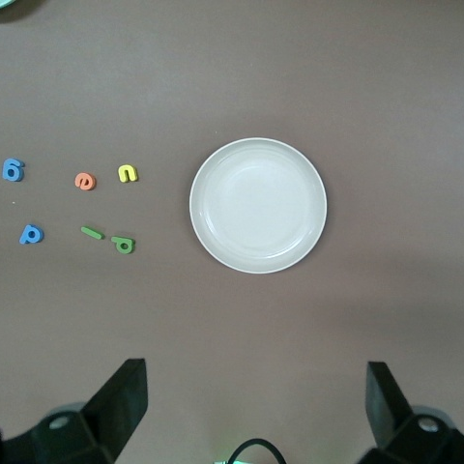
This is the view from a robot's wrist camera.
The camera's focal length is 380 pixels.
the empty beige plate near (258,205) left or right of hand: left
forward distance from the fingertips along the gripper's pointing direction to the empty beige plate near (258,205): 0.41 m
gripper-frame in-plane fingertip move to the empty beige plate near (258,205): left by 0.02 m; up by 0.06 m
